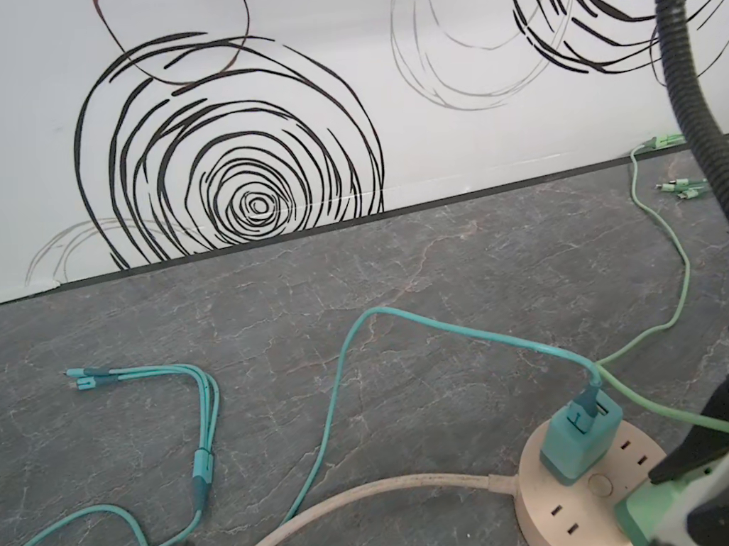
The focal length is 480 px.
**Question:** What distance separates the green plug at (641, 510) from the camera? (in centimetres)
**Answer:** ~22.3 cm

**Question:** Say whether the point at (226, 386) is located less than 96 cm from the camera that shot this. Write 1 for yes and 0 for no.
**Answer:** 1

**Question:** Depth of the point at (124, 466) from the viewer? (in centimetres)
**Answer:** ~36.9 cm

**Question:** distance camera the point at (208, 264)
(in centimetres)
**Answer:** ~53.0 cm

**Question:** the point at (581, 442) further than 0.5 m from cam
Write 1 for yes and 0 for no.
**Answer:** 0

